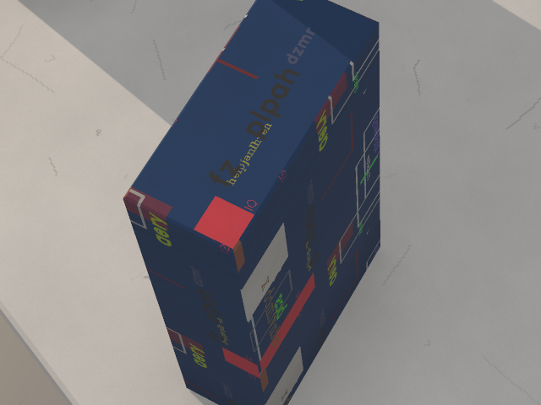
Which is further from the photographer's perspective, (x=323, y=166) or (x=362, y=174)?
(x=362, y=174)

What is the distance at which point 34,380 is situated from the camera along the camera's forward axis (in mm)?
1594

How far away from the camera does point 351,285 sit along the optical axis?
605 mm

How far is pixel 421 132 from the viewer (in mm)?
646

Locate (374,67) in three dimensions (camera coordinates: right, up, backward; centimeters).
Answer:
(3.3, 4.3, -49.5)

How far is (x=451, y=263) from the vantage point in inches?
24.33

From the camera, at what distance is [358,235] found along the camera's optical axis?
1.899ft

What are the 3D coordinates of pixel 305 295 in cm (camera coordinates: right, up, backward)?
(1.2, -3.3, -54.4)

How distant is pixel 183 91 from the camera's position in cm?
66.2

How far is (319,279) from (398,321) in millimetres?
67

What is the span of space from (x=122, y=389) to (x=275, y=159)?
0.181 metres

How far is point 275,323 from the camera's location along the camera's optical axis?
52.2 centimetres

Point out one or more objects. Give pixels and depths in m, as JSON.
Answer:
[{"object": "box", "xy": [265, 200], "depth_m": 0.451}]

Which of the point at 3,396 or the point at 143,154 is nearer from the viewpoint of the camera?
the point at 143,154

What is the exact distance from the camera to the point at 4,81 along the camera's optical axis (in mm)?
670

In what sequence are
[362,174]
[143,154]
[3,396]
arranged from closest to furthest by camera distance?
[362,174] < [143,154] < [3,396]

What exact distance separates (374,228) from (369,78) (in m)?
0.115

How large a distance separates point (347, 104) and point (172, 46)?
0.670 feet
